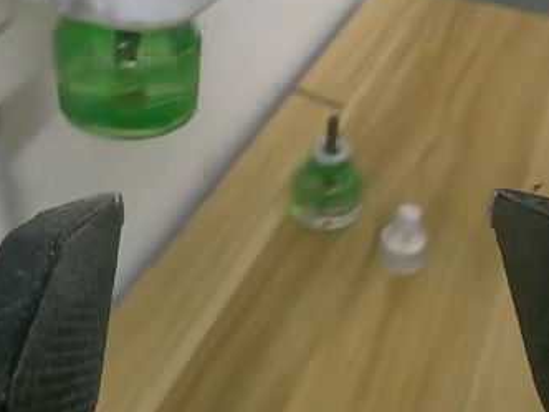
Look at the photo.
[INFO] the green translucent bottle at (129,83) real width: 4.0 centimetres
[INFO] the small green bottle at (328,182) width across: 3.8 centimetres
